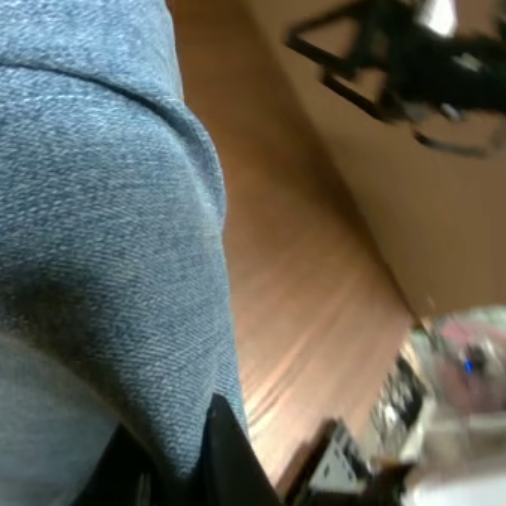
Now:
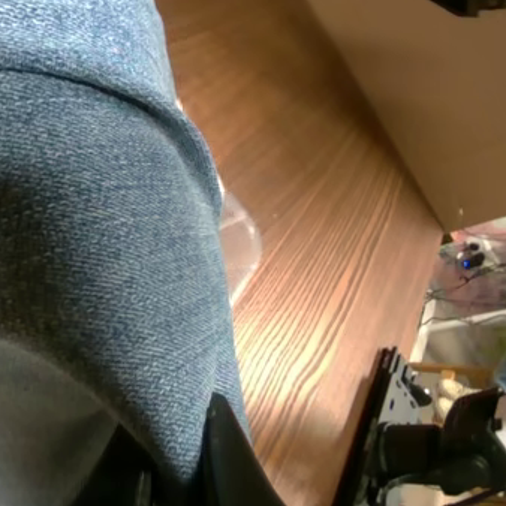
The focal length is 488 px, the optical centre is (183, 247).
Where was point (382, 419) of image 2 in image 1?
[313, 483]
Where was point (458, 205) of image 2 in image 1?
[428, 294]
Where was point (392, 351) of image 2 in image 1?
[338, 421]
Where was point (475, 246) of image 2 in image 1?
[479, 350]
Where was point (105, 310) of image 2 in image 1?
moved
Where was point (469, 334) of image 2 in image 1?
[467, 436]
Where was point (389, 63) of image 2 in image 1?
[368, 158]
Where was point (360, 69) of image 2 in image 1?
[342, 160]
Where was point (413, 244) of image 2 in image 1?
[379, 326]
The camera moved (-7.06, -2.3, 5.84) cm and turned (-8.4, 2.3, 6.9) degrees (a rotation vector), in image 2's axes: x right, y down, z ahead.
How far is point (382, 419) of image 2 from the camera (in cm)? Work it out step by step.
In image 1: (313, 483)
Lens distortion: small
Corrected for the turn = (313, 483) rotated by (8.4, -2.3, -6.9) degrees = (307, 384)
Disparity in x = 307 - 382 = -75 px
Pixels from centre = 307 - 183 = 124 px
Depth = (focal length * move right - pixels from centre * move ahead) / disparity = (488 * (-7.06) - 124 * 5.84) / (-75) = (-3445.28 - 724.16) / (-75) = -4169.44 / (-75) = 55.6 cm
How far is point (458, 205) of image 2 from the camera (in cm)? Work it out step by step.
In image 1: (428, 294)
Lens distortion: small
Corrected for the turn = (428, 294) rotated by (8.4, -2.3, -6.9) degrees = (404, 194)
Disparity in x = 404 - 458 = -54 px
Pixels from centre = 404 - 183 = 221 px
Depth = (focal length * move right - pixels from centre * move ahead) / disparity = (488 * (-7.06) - 221 * 5.84) / (-54) = (-3445.28 - 1290.64) / (-54) = -4735.92 / (-54) = 87.7 cm
